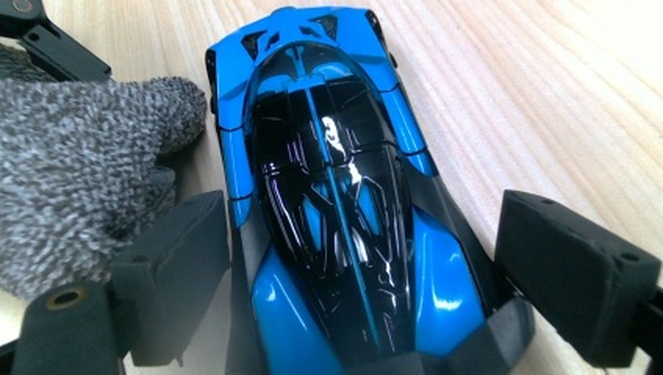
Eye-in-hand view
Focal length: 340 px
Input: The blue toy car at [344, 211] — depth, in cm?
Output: The distance between the lens and the blue toy car at [344, 211] is 8.9 cm.
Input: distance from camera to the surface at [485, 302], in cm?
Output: In camera coordinates, the surface at [485, 302] has a depth of 7.4 cm.
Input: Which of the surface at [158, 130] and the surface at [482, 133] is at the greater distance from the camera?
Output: Given the surface at [158, 130] and the surface at [482, 133], the farther one from the lens is the surface at [482, 133].
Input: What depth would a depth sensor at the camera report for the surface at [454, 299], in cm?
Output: The distance from the camera to the surface at [454, 299] is 8.1 cm.
